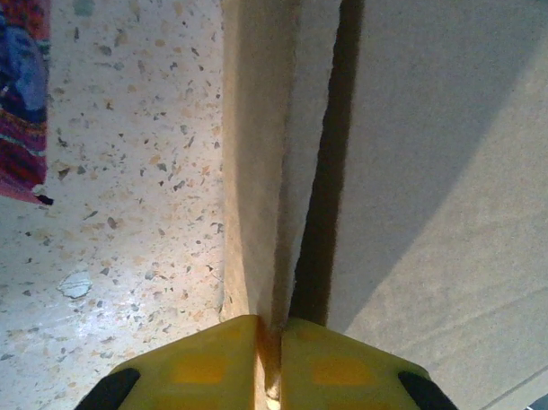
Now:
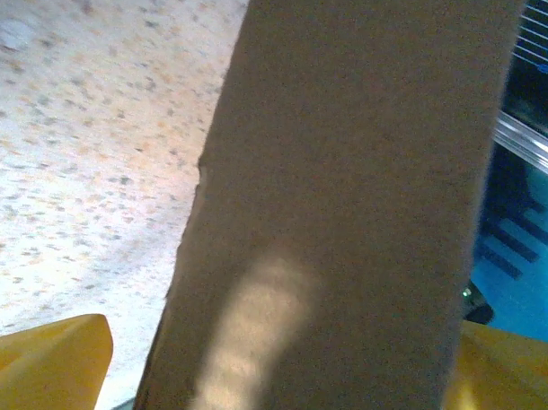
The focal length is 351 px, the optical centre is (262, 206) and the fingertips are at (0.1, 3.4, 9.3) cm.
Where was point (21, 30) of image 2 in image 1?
[79, 278]
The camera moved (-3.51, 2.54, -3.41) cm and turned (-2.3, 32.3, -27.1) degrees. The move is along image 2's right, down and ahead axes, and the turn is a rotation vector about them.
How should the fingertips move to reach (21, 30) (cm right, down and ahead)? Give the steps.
Same point in image 1: (79, 278)
Lens distortion: small
With the camera's turn undone = (79, 278) rotated by (2.3, -32.3, 27.1) degrees = (-358, 80)
Parallax in x = -358 - 21 = -379 px
Pixels from centre = -358 - 262 = -620 px
Depth = (focal length · move right - pixels from centre · move ahead) / parallax = (351 · (-3.51) - (-620) · (-3.41)) / (-379) = (-1232.01 - 2114.2) / (-379) = -3346.21 / (-379) = 8.8 cm
Right of the camera = (x - centre x) · depth / focal length = (21 - 262) · 8.8 / 351 = -6.0 cm
Down from the camera = (y - centre y) · depth / focal length = (30 - 206) · 8.8 / 351 = -4.4 cm
From the fingertips = (right, down, depth) - fingertips = (-6.0, -4.4, 8.8) - (0.1, 3.4, 9.3) = (-6.1, -7.8, -0.5) cm
Between the fingers? no
